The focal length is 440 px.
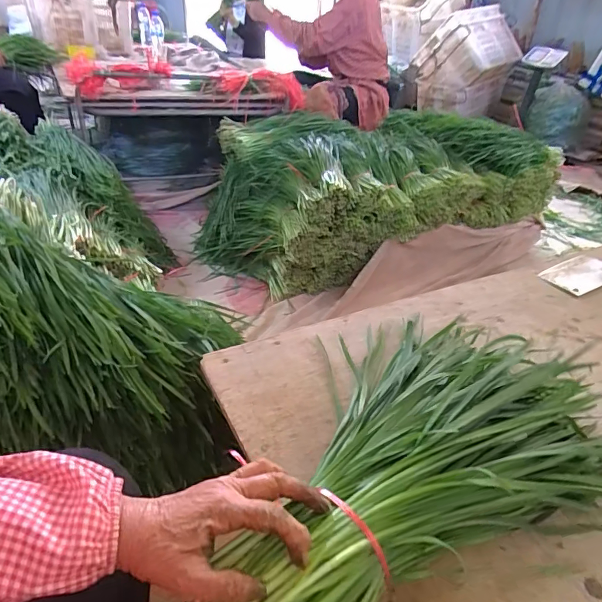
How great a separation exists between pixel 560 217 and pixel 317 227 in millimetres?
1501

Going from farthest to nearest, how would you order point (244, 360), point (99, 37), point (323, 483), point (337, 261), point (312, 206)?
1. point (99, 37)
2. point (337, 261)
3. point (312, 206)
4. point (244, 360)
5. point (323, 483)

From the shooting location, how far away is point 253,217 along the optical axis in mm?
1393

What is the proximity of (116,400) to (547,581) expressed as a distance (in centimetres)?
56.3

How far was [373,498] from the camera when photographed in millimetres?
352

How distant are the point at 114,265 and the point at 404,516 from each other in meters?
0.96

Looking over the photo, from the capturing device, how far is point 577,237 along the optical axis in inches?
76.74

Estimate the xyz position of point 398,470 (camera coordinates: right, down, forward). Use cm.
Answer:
(8.2, 14.3, 37.0)

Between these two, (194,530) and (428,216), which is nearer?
(194,530)

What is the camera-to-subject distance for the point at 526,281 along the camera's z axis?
2.677 feet

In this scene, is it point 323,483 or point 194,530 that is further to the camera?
point 323,483

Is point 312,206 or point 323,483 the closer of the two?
point 323,483

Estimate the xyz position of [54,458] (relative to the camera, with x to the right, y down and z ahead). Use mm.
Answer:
(-180, 115, 319)

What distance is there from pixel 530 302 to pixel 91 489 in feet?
2.40

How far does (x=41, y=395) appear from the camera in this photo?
2.005ft

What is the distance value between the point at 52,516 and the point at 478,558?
0.35 meters

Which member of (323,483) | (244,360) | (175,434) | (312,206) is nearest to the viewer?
(323,483)

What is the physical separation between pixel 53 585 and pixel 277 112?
175.6 cm

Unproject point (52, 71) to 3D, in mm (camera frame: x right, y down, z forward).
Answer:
(-993, -916, 1741)

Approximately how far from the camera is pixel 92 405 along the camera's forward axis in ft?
2.07

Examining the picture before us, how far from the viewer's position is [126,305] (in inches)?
30.04

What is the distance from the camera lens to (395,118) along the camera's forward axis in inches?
70.43

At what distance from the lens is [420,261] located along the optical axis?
1477 mm
